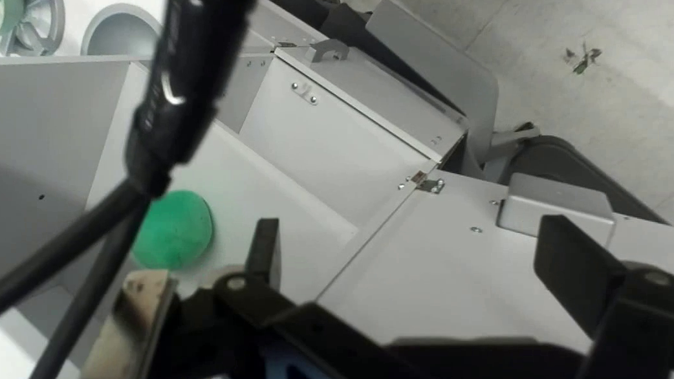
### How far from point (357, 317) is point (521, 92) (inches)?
Roughly 45.2 inches.

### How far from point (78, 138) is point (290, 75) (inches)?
Roughly 10.9 inches.

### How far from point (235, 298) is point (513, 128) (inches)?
Roughly 51.6 inches.

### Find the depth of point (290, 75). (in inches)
Its depth is about 23.7 inches.

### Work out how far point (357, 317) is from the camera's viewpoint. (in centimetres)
Maybe 28.2 centimetres.

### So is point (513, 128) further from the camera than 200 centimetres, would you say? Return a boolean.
False

